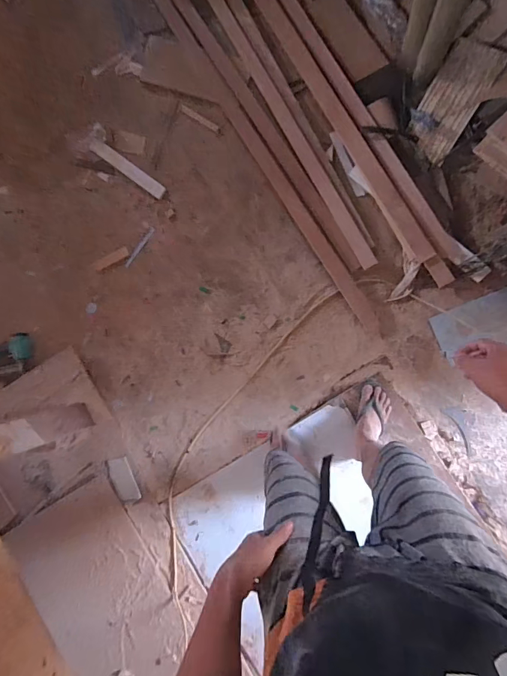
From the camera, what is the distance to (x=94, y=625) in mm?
1358

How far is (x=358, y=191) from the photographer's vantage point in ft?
4.339

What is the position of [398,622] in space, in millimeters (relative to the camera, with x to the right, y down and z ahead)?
(114, 225, 296)

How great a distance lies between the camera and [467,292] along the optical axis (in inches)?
48.52

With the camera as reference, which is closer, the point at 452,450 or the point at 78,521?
the point at 452,450

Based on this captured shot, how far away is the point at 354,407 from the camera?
1255mm

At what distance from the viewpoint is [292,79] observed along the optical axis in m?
1.381

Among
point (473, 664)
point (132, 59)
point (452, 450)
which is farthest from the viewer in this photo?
point (132, 59)

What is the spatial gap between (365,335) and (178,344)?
27.34 inches

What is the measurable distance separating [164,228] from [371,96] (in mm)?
894

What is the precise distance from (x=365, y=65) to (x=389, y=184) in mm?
453

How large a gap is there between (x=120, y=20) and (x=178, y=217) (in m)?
0.811

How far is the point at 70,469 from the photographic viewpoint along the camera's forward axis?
1437 millimetres

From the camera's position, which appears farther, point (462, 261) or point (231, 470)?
point (231, 470)

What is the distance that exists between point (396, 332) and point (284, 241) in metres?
0.512

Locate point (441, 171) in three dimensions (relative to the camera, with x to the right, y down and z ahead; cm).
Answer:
(62.6, -55.5, 124.9)

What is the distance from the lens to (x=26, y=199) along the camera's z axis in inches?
61.88

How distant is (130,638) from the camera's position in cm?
135.2

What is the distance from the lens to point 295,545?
0.600 metres

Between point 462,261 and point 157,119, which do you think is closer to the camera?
point 462,261

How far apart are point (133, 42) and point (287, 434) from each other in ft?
5.262

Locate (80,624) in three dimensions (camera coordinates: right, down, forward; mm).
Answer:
(-624, 1033, 1356)

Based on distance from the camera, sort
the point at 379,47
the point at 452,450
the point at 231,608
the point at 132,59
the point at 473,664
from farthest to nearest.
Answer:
the point at 132,59, the point at 379,47, the point at 452,450, the point at 231,608, the point at 473,664
